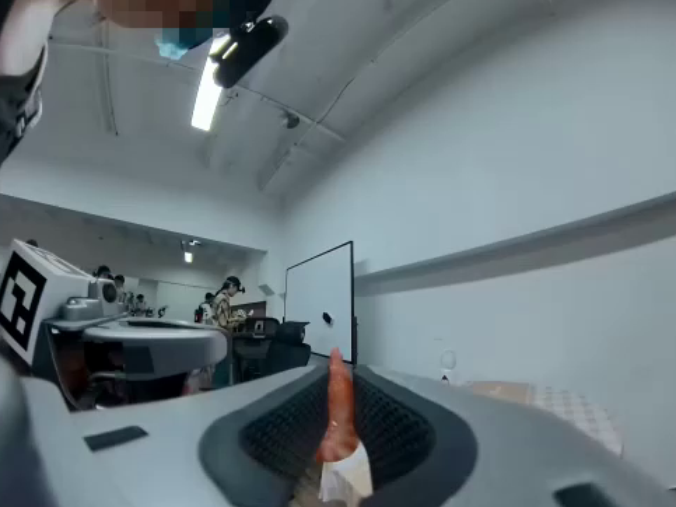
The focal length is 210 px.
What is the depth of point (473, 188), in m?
1.06
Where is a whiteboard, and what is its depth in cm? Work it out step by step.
Position in the image: (321, 282)
Edge pixels: (318, 256), (320, 354)
Size in the image = √((320 − 318)² + (354 − 256)²) = 98 px
Real size ≈ 89.7 cm
Depth = focal length × real size / size in the image = 210 × 89.7 / 98 = 192.2 cm
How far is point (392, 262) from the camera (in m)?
1.48
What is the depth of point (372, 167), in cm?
181.4
